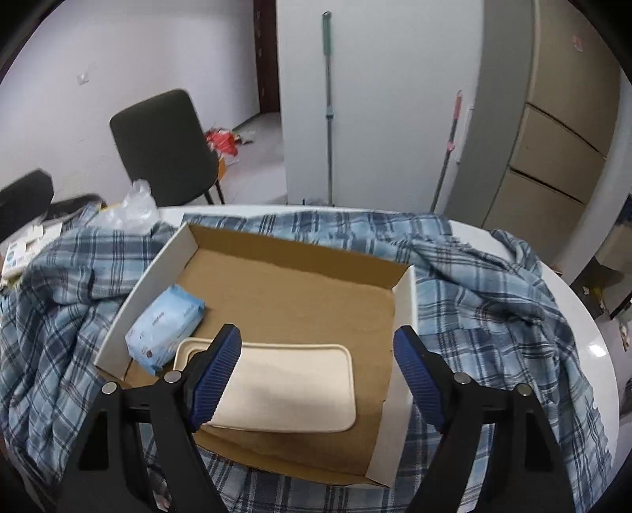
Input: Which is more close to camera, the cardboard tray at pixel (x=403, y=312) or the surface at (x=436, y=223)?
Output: the cardboard tray at pixel (x=403, y=312)
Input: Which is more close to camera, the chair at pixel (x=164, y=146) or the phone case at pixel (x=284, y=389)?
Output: the phone case
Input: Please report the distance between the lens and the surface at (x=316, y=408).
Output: 16.1 centimeters
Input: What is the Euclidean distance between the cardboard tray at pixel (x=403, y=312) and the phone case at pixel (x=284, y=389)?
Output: 11.6 centimeters
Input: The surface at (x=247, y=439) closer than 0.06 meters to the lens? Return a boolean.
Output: false
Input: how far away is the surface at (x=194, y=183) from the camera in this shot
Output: 94.9 centimeters
